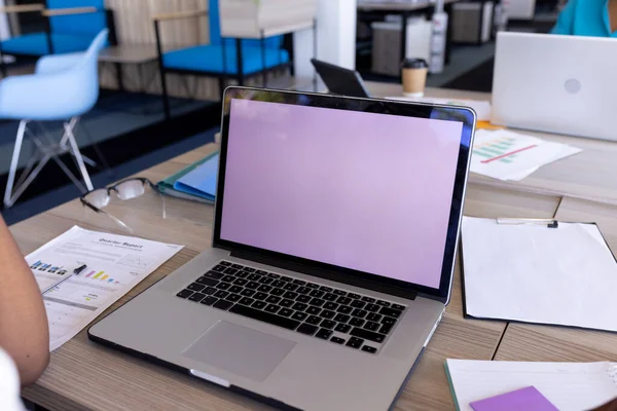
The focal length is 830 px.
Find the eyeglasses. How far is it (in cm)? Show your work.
Pixel: (121, 194)
Endpoints: (81, 202), (158, 190)
Apparent size = √((158 - 81)² + (202 - 190)²) = 78 px
Actual size ≈ 12.6 cm
Depth = focal length · actual size / apparent size = 830 · 12.6 / 78 = 134.1 cm
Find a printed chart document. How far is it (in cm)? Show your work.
Pixel: (98, 275)
Endpoints: (44, 300), (176, 245)
Apparent size = √((176 - 44)² + (300 - 245)²) = 143 px
Actual size ≈ 19.6 cm
Depth = focal length · actual size / apparent size = 830 · 19.6 / 143 = 113.8 cm
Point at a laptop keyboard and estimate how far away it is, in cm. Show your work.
Pixel: (296, 304)
Endpoints: (193, 282), (393, 327)
Apparent size = √((393 - 193)² + (327 - 282)²) = 205 px
Actual size ≈ 25.3 cm
Depth = focal length · actual size / apparent size = 830 · 25.3 / 205 = 102.4 cm
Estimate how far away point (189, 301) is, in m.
1.04
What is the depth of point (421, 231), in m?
1.02
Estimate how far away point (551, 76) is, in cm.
150.0
